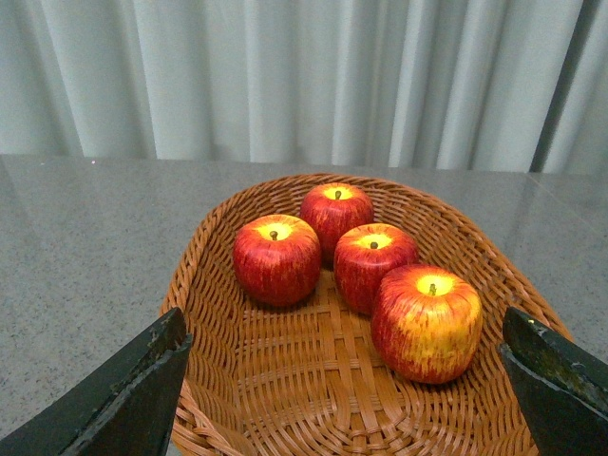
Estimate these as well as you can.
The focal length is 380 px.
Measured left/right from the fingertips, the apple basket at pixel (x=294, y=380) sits 14 millimetres left.
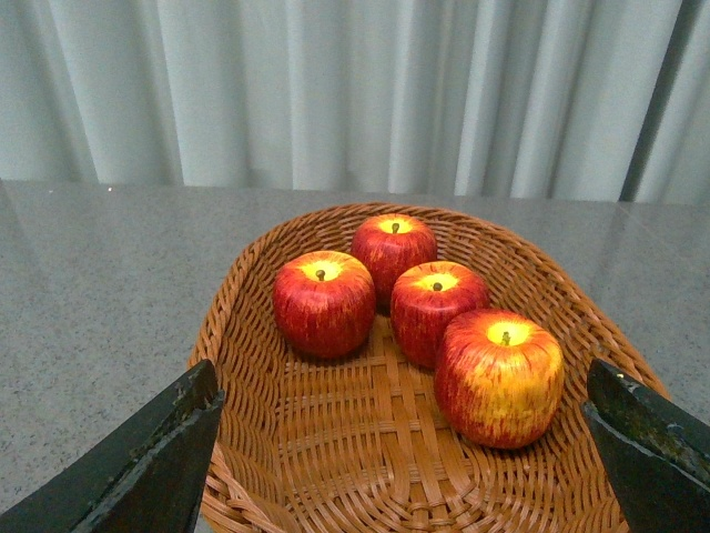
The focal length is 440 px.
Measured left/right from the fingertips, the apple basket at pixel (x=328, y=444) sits 23 millimetres left.
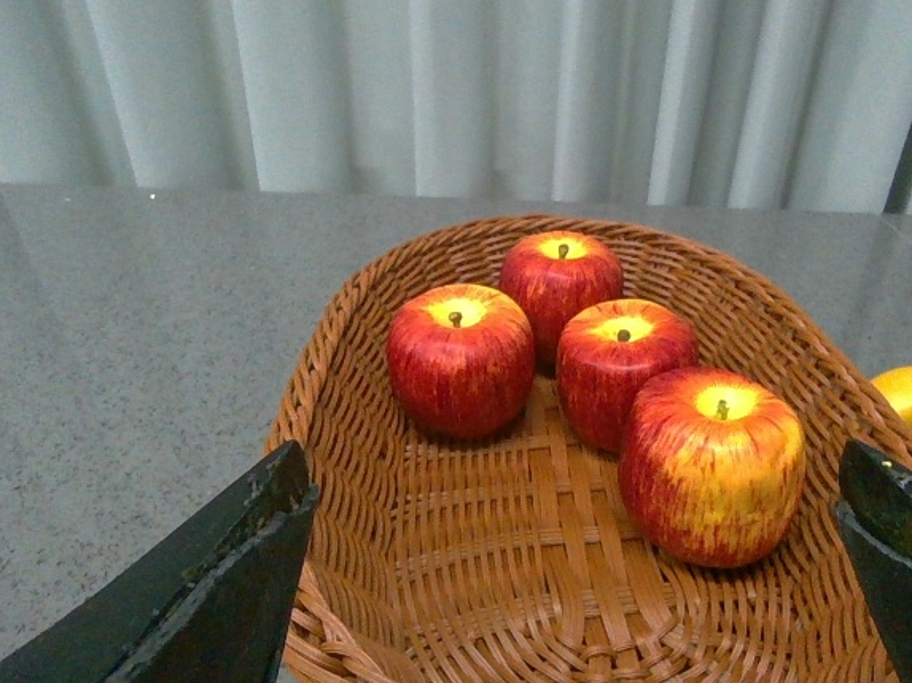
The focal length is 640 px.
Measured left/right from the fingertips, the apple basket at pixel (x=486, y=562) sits 16 millimetres left.
